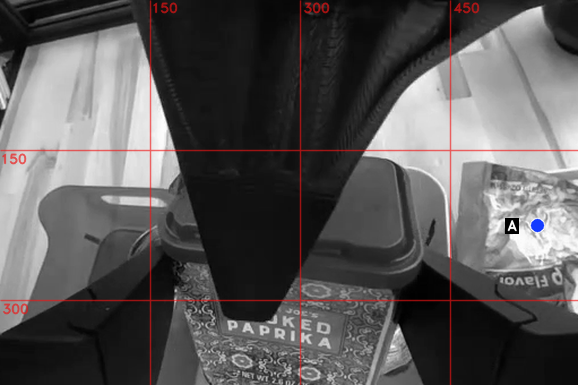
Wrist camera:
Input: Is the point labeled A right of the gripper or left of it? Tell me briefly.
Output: Going by the photo, right.
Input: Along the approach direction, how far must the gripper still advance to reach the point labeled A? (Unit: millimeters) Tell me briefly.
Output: That'd be 94 mm.
